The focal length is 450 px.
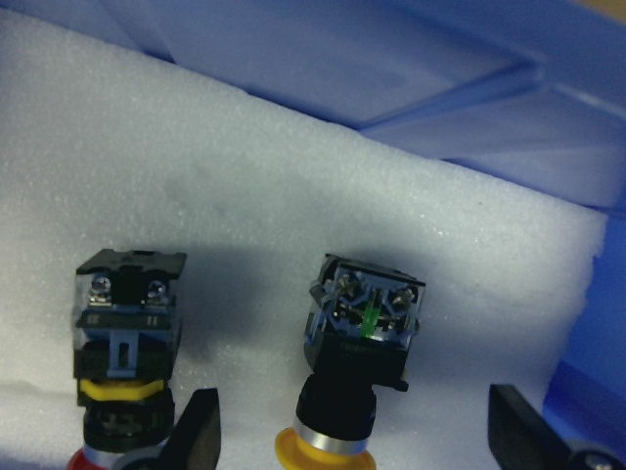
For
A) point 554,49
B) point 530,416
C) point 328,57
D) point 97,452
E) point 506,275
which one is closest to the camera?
point 554,49

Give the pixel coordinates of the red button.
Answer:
(127, 352)

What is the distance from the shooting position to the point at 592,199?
0.170 meters

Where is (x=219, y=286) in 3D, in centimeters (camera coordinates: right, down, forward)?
(-3.7, 1.9, 17.6)

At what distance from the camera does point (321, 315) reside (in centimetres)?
16.1

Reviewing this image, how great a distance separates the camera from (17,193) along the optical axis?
161 mm

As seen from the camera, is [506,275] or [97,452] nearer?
[97,452]

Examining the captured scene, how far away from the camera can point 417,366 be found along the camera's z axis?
19.3cm

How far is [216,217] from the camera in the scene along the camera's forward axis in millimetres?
172

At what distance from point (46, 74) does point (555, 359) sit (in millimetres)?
235

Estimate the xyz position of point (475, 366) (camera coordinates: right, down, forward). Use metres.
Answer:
(0.069, 0.056, 0.196)

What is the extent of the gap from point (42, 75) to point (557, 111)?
0.528 ft

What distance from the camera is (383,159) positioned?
179mm

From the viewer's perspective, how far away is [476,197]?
18.7cm

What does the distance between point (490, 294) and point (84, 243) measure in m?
0.163

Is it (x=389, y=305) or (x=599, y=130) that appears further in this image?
(x=389, y=305)

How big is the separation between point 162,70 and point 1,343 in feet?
0.383

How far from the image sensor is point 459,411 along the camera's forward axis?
197 millimetres

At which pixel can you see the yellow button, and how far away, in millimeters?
(354, 342), 158 millimeters
